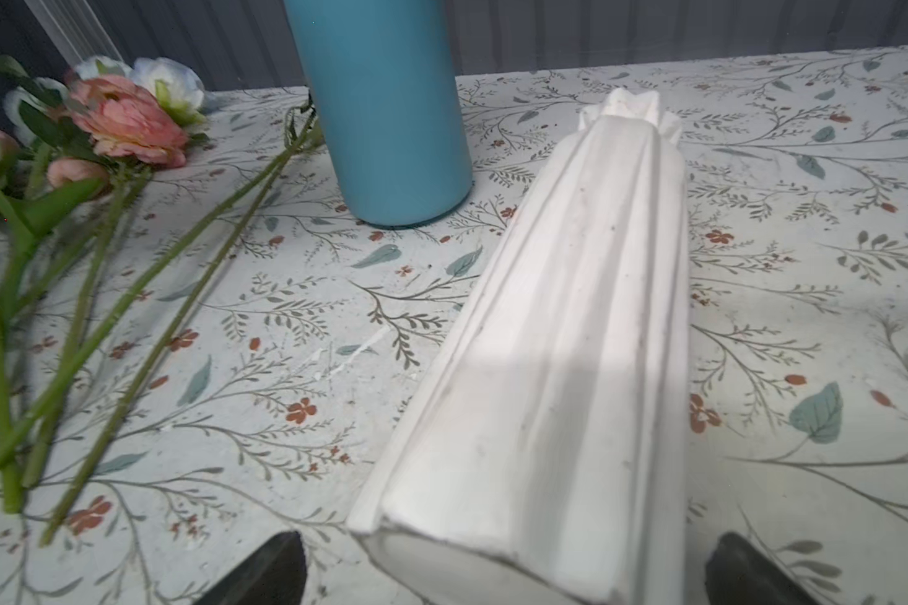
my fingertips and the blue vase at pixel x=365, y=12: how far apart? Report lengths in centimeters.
24.5 centimeters
